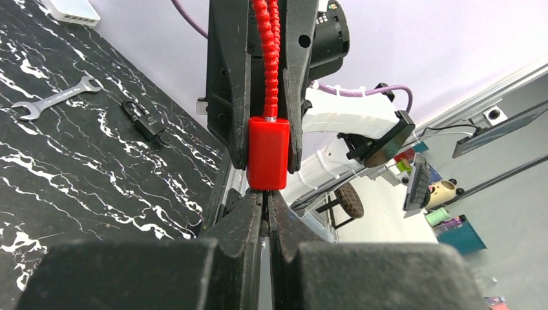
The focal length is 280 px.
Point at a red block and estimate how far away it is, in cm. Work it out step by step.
Position in the image: (269, 132)
Opposite edges: (266, 189), (269, 122)
Size in the image = sqrt((269 - 266)^2 + (189 - 122)^2) = 67 px
Physical size ≈ 3.0 cm
Depth = focal length * physical size / size in the image = 280 * 3.0 / 67 = 12.5 cm
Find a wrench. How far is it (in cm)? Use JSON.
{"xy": [37, 106], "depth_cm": 44.7}
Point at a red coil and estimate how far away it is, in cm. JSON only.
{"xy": [269, 43], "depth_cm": 11.2}
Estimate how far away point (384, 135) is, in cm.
44.9
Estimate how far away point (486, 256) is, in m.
2.26
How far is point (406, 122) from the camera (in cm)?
42.2
